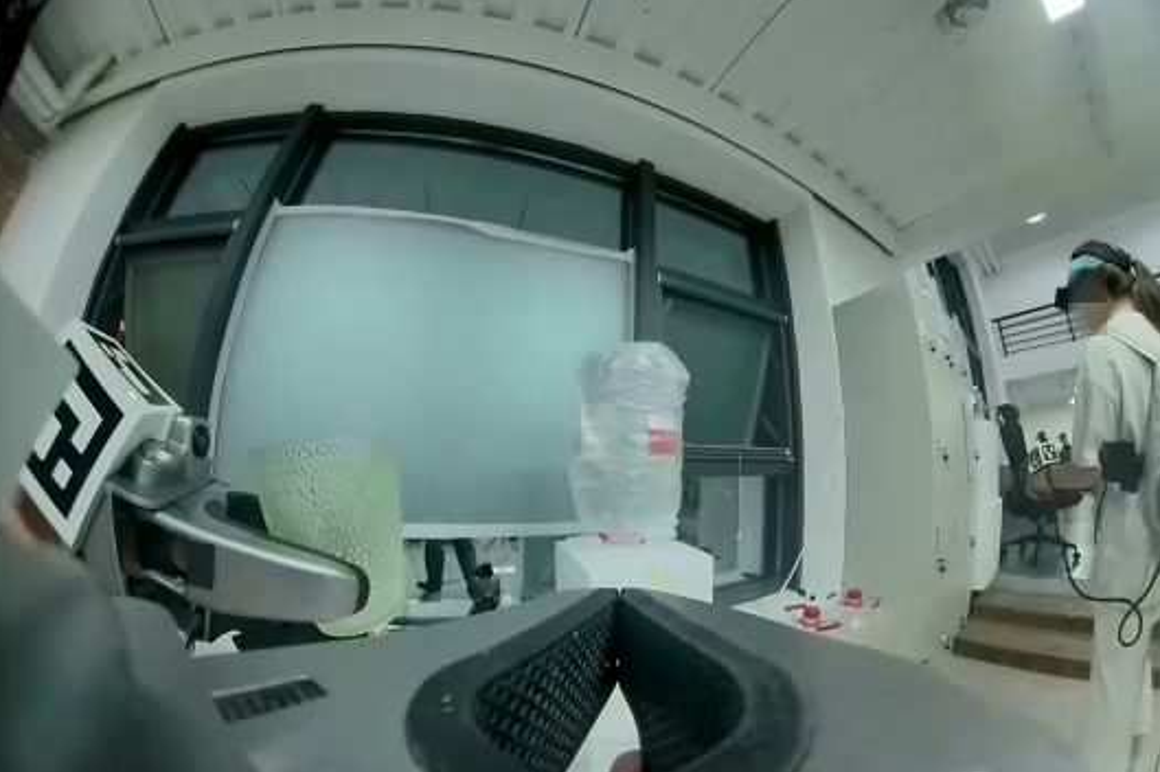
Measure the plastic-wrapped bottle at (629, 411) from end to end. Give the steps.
Real span ≈ 43.7 cm
Edges: (622, 537), (634, 343)
Span in pixels = √((634 − 622)² + (537 − 343)²) = 194 px
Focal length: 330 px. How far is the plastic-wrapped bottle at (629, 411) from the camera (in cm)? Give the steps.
Depth = focal length × real span ÷ span in pixels = 330 × 43.7 ÷ 194 = 74.3 cm
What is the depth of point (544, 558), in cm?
140.0
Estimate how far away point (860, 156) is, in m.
1.41
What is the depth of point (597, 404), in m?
0.73
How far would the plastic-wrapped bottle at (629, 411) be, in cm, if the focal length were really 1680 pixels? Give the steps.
Depth = focal length × real span ÷ span in pixels = 1680 × 43.7 ÷ 194 = 378.4 cm
